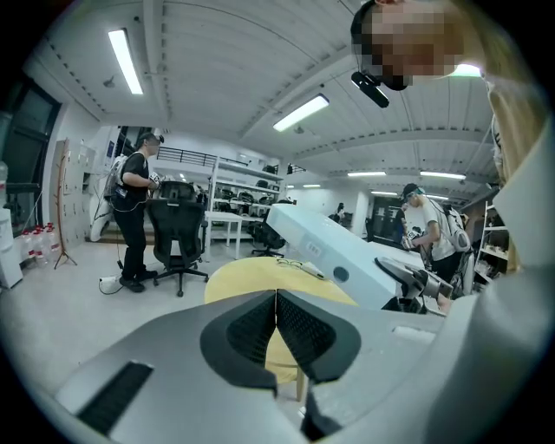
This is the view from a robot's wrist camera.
Prompt: Report the point-to-point distance between the office chair near column 178, row 243 and pixel column 306, row 114.
Response: 2.38 metres

Prompt: Report the point-to-point distance between pixel column 331, row 196 and pixel column 191, row 123.
Response: 5.65 metres

Prompt: Report the point-to-point distance between pixel column 342, row 185 and pixel column 347, row 207.
Response: 1.01 metres

Prompt: Report the point-to-point distance between pixel column 166, row 206 and pixel column 233, row 228.
Response: 2.77 metres

Prompt: Which of pixel column 342, row 185 or the office chair near column 178, row 243 is the shorter distance from the camera?
Response: the office chair near column 178, row 243

Prompt: Tell me the depth offset from pixel column 306, row 114 to pixel column 347, row 207.
Response: 3.52 metres

Prompt: Pixel column 233, row 228 or pixel column 166, row 206, which one's closer?
Response: pixel column 166, row 206

Prompt: What's nearer the camera in this picture, pixel column 191, row 123 or pixel column 331, row 196?
Response: pixel column 191, row 123

